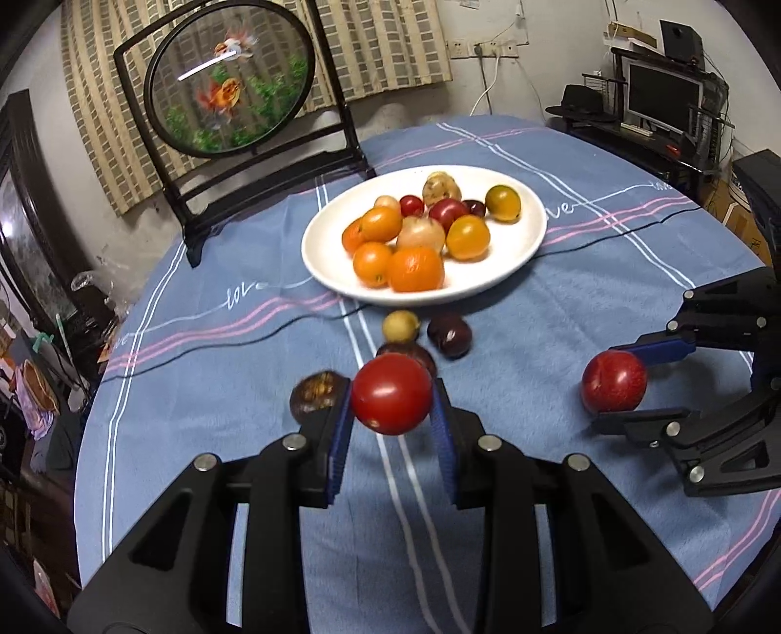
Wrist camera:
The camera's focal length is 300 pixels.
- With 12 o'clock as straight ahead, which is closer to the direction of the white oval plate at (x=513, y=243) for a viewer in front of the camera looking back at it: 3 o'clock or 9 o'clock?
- 9 o'clock
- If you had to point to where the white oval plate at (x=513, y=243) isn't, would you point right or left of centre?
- left
